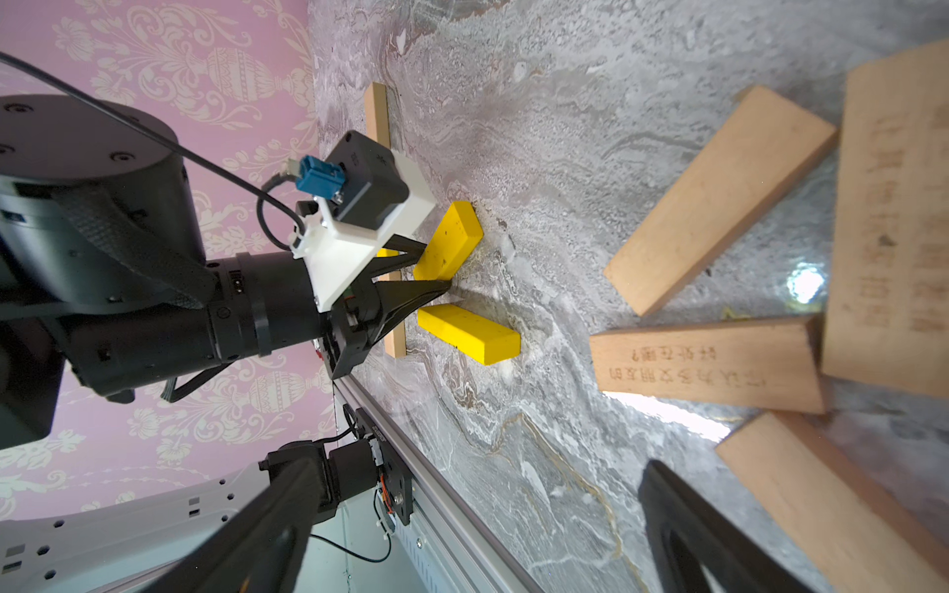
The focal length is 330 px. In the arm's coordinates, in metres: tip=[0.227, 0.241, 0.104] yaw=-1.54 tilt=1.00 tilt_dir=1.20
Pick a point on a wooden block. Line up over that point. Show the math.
Wooden block: pixel (772, 141)
Going straight down, the gripper lands at: (650, 397)
Gap right in the image ≈ 0.038 m
Gap up in the image ≈ 0.091 m
Image right, in the arm's axes = (cos(yaw), sin(yaw)) = (cos(-1.54), sin(-1.54)) = (0.031, -1.000)
Image up, in the arm's axes = (-sin(yaw), cos(yaw)) = (1.000, 0.031)
Move = gap right × image right + gap up × image up = 0.038 × (0.031, -1.000) + 0.091 × (1.000, 0.031) = (0.092, -0.035) m
New position = tip + move = (0.227, 0.241) + (0.092, -0.035) = (0.319, 0.206) m
Length of the move = √(0.092² + (-0.035)²) = 0.098 m
Lined up before the move (within 0.02 m)? 0.098 ≥ 0.02, so no
